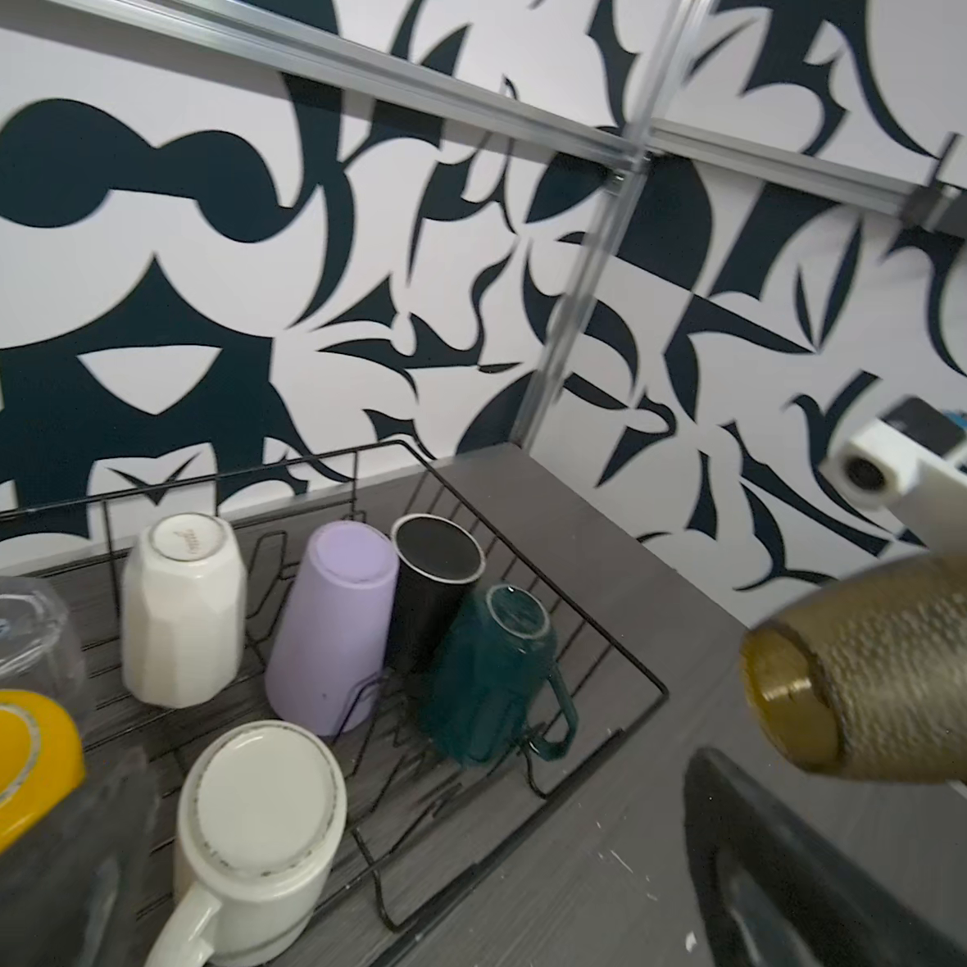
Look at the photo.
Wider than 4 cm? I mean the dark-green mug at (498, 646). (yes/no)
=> Yes.
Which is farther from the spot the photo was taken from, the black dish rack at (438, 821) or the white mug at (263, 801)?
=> black dish rack
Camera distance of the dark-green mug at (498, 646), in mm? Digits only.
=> 362
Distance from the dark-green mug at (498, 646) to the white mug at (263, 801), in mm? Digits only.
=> 166
